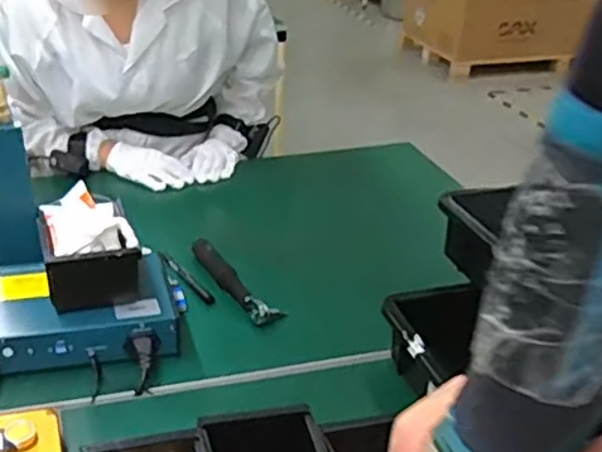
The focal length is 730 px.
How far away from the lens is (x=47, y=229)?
0.833 meters

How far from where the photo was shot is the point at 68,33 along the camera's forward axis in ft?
3.728

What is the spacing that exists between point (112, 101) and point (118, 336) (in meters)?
0.533

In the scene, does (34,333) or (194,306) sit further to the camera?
(194,306)

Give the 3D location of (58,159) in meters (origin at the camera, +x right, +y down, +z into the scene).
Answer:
(-0.416, -0.111, 1.215)

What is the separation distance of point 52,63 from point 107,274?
1.649 ft

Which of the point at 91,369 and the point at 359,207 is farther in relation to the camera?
the point at 359,207

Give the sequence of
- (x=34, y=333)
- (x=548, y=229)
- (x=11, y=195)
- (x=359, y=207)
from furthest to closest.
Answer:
(x=359, y=207), (x=11, y=195), (x=34, y=333), (x=548, y=229)

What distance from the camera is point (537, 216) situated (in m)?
0.171

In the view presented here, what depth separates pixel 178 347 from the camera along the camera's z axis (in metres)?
0.827

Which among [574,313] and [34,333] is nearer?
[574,313]

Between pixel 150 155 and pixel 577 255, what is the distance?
1.111m

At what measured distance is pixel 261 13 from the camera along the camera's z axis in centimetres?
125.5

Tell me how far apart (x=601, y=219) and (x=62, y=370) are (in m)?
0.703

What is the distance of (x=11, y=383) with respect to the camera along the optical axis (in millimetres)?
742

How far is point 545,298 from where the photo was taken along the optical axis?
0.176 metres

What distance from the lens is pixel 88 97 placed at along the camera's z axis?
118.3 centimetres

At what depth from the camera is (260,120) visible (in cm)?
138.1

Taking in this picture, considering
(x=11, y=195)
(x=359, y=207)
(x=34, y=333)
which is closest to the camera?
(x=34, y=333)

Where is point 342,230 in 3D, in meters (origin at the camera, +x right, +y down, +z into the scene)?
(0.063, 0.010, 1.211)

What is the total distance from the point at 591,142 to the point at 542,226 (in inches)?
0.85

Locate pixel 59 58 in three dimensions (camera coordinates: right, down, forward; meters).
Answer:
(-0.389, -0.264, 1.154)

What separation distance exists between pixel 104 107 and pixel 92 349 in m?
0.542
